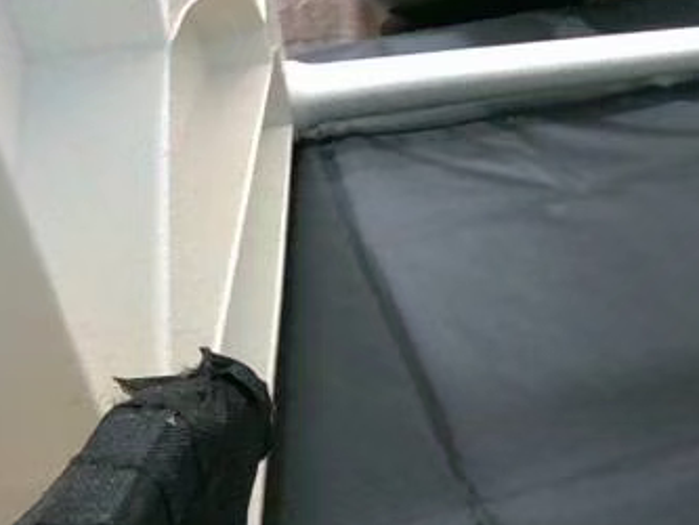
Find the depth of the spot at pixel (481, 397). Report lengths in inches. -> About 13.5 inches.
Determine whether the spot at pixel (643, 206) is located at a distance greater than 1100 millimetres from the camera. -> no
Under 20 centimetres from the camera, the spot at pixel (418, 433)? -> no
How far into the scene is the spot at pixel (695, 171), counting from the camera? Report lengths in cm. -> I'd say 49.1 centimetres.
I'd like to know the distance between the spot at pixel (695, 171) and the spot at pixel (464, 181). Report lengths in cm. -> Around 14.1 centimetres, point to point.
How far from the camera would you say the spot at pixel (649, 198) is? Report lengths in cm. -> Close to 47.2 centimetres.
